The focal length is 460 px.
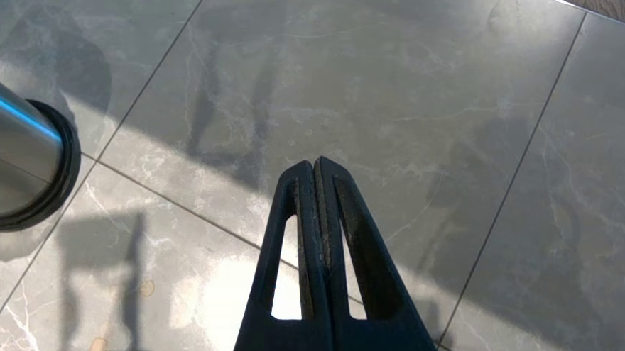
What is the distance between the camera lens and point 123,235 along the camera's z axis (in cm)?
67.4

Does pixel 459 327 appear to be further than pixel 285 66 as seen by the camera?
No

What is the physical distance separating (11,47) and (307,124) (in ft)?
1.763

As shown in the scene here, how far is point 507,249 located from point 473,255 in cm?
4.9

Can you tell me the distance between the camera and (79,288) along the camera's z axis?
2.142 ft

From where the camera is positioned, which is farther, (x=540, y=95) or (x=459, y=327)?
(x=540, y=95)

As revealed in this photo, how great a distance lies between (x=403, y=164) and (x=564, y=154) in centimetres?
23.4

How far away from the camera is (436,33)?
0.762 metres

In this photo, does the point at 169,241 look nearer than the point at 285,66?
Yes

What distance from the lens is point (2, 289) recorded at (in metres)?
0.653

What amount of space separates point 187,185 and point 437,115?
39.7cm

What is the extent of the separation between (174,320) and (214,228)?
0.145 m

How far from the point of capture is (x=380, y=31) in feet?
2.514

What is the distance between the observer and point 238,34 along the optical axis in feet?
2.523

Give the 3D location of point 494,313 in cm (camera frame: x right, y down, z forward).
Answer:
(24.8, 18.9, 63.6)

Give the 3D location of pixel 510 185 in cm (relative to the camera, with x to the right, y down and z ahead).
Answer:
(28.6, 1.5, 68.7)

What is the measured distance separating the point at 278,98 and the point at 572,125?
445mm

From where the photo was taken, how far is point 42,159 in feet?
2.106

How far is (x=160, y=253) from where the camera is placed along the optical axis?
2.187ft

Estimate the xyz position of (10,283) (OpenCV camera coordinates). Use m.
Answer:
(-0.460, 0.166, 0.656)

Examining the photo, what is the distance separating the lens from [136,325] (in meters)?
0.637
